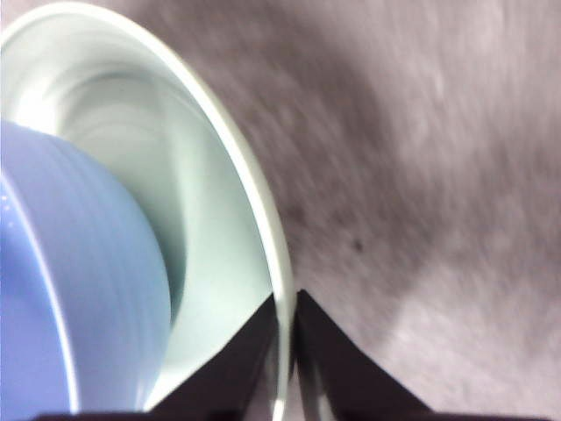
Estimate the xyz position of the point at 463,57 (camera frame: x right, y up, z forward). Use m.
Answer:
(0.049, 0.043, 0.111)

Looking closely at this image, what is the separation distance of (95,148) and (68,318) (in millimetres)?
105

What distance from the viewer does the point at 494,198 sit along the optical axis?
0.112 m

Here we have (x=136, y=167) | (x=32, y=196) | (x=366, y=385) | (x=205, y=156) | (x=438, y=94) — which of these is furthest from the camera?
(x=136, y=167)

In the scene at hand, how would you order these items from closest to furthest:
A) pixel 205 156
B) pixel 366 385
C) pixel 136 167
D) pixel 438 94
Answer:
pixel 366 385 → pixel 438 94 → pixel 205 156 → pixel 136 167

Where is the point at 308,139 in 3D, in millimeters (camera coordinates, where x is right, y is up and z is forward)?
(8, 25, 141)

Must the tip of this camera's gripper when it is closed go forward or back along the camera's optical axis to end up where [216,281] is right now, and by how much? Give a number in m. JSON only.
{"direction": "forward", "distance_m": 0.029}

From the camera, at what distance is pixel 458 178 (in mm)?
117

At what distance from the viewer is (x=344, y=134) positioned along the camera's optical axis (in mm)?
133

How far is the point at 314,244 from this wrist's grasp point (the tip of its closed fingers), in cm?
3.0

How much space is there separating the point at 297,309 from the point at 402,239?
4.3 centimetres

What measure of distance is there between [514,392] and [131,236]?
12.3 cm

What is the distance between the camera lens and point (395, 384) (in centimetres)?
7.3

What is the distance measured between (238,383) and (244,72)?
116mm

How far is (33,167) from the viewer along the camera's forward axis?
102mm

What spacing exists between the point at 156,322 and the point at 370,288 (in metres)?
0.071

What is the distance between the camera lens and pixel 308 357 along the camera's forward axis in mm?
94

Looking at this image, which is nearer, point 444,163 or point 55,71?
point 444,163

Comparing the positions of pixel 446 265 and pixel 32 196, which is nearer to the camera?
pixel 32 196

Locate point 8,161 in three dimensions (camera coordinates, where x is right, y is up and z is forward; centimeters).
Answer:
(-6.8, 1.2, 9.6)

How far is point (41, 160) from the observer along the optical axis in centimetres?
10.5

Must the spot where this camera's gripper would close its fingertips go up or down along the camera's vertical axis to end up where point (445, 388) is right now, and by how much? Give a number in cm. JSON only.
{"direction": "down", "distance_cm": 2.8}

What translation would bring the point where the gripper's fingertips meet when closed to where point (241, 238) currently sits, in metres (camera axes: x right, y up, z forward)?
(-0.018, 0.019, 0.020)

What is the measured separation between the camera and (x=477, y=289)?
0.388ft

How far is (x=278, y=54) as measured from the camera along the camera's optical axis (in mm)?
143

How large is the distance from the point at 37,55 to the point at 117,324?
0.125 metres
